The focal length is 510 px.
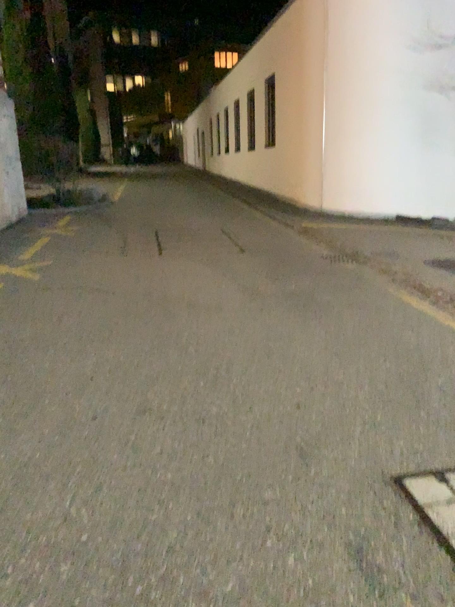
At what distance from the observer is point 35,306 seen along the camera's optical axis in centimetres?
460

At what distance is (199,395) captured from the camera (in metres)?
2.89

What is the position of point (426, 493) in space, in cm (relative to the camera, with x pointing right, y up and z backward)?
(80, -79, -204)

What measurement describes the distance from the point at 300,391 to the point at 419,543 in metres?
1.21

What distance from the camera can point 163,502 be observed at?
6.66 feet

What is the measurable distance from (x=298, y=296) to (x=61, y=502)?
3.22 meters

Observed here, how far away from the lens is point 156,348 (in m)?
3.58

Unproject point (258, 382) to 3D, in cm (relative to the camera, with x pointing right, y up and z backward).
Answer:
(19, -51, -307)

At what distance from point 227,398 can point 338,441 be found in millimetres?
691

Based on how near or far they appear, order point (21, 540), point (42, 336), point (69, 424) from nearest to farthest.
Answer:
point (21, 540) < point (69, 424) < point (42, 336)

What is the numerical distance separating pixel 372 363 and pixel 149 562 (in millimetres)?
2070

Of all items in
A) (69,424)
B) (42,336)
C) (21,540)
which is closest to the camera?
(21,540)

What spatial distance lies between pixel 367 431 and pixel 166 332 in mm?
1863

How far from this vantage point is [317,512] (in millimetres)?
1961

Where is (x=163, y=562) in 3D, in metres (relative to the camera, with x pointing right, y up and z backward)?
(-0.21, -0.90, -1.73)

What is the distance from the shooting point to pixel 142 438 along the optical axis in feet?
8.11

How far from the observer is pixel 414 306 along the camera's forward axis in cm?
453

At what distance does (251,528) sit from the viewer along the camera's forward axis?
6.19ft

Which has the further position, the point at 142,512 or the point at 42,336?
the point at 42,336

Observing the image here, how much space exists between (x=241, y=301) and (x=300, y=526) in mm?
2942

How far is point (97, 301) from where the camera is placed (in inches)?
186
